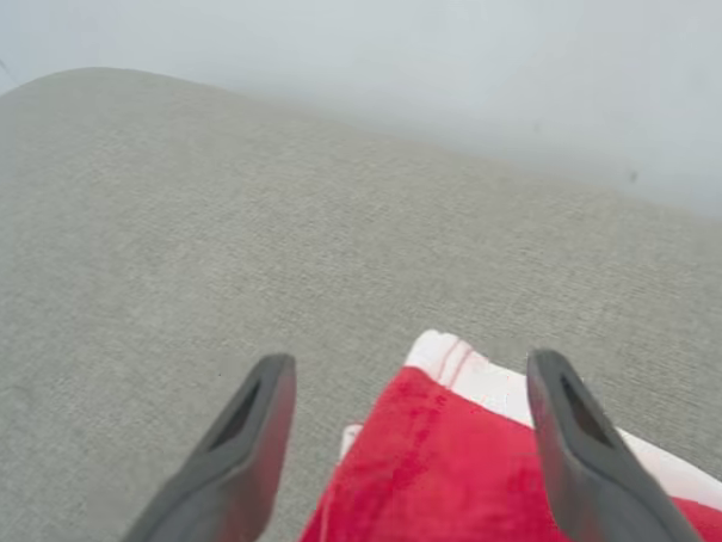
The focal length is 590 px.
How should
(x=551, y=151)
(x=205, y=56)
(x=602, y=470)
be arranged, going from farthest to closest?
(x=205, y=56)
(x=551, y=151)
(x=602, y=470)

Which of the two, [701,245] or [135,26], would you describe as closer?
[701,245]

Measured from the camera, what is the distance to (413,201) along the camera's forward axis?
35.5 centimetres

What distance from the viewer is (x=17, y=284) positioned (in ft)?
1.181

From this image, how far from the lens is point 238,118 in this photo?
18.83 inches

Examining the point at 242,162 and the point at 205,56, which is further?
the point at 205,56

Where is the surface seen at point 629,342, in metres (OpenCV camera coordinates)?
(0.120, 0.031, 0.248)

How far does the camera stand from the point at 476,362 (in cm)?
19.3

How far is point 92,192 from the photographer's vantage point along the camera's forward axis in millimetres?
424

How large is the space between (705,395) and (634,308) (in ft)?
0.183

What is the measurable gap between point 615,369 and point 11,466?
0.271 metres

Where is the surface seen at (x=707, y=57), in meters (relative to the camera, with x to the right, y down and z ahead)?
(0.249, -0.155, 0.414)

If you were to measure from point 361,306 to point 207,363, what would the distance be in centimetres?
7.8

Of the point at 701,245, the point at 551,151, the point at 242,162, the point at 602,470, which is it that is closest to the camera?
the point at 602,470

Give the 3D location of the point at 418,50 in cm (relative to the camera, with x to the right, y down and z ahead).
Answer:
(5.3, -19.6, 55.0)

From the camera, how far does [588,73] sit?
0.472m

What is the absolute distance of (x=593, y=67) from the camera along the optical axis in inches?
18.40

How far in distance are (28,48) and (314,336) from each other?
0.834m

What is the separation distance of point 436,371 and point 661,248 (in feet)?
0.580

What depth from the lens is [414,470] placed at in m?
0.161

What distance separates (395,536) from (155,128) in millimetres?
418

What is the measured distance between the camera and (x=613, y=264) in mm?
289

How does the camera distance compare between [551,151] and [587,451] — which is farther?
[551,151]
